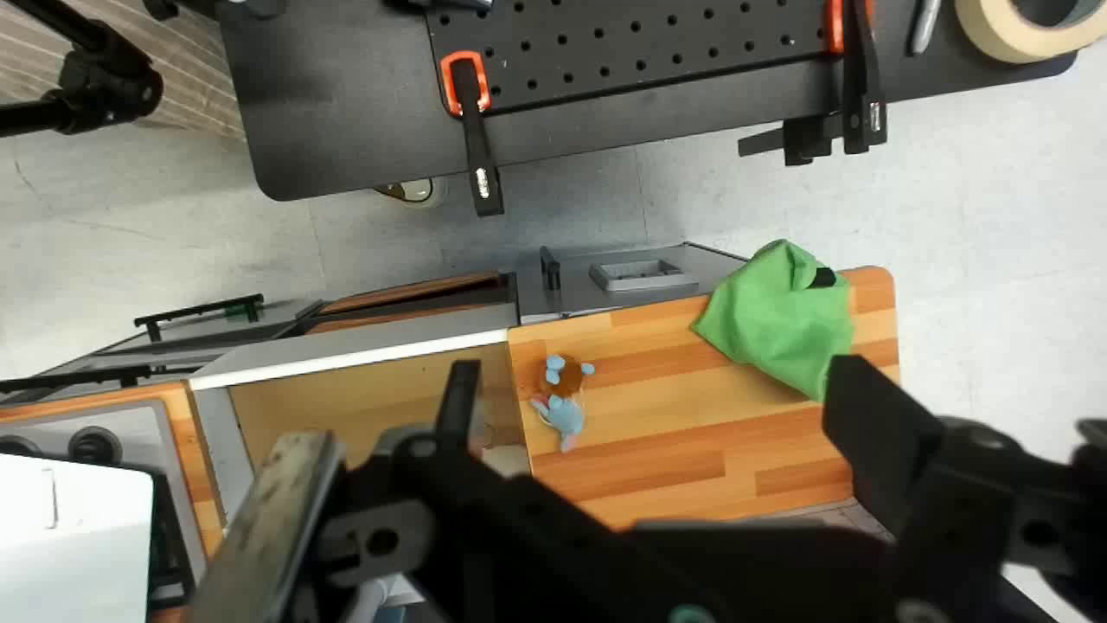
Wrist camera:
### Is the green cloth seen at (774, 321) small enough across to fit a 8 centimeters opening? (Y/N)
N

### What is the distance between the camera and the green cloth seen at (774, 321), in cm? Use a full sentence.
The z-distance from the camera to the green cloth seen at (774, 321) is 59.7 centimeters.

